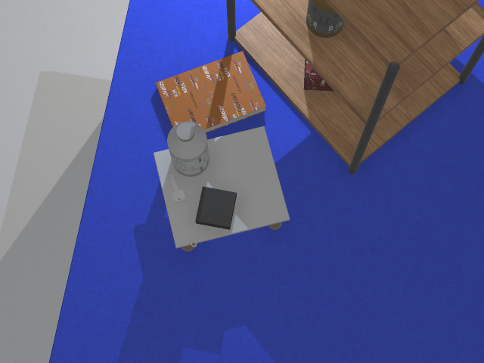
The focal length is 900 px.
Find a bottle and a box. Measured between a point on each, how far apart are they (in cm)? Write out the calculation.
Bottle: pixel (188, 148), depth: about 154.1 cm
Box: pixel (215, 208), depth: about 162.3 cm
Gap across the image: about 11.4 cm
Depth gap = 162.3 - 154.1 = 8.2 cm
Distance = sqrt(gap across the image^2 + depth gap^2) = sqrt(11.4^2 + 8.2^2) = 14.0 cm
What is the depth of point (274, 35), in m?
1.810
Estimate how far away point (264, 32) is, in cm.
181.2
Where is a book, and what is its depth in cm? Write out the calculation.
Position in the image: (212, 94)
Edge pixels: (167, 112), (255, 80)
Size in pixels = sqrt((255 - 167)^2 + (112 - 80)^2) = 94 px
True size: about 18.3 cm
Distance from the camera = focal length * true size / size in pixels = 900 * 18.3 / 94 = 175.2 cm
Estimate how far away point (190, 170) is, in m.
1.622
